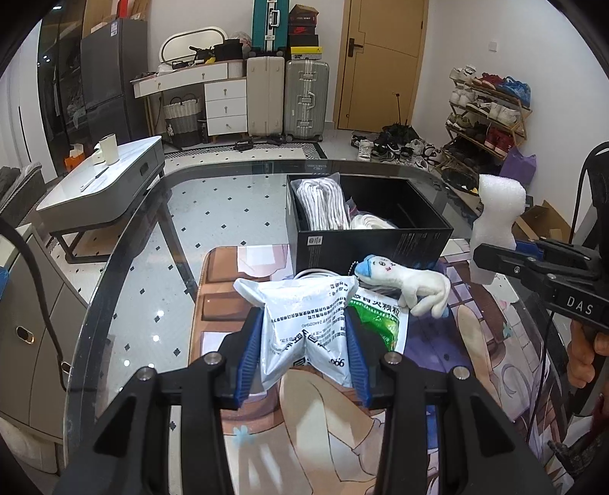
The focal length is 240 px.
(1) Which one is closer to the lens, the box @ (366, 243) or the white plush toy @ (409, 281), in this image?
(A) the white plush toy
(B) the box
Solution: (A) the white plush toy
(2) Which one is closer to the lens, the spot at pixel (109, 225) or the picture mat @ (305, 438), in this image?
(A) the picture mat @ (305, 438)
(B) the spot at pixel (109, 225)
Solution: (A) the picture mat @ (305, 438)
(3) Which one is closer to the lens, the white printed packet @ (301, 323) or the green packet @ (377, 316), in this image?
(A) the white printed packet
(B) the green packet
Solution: (A) the white printed packet
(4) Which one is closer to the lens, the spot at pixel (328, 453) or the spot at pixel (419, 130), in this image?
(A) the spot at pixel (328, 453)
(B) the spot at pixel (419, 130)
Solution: (A) the spot at pixel (328, 453)
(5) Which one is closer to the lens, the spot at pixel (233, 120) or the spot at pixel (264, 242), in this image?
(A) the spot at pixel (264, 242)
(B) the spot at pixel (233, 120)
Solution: (A) the spot at pixel (264, 242)
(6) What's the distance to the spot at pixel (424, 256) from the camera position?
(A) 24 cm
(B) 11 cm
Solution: (A) 24 cm
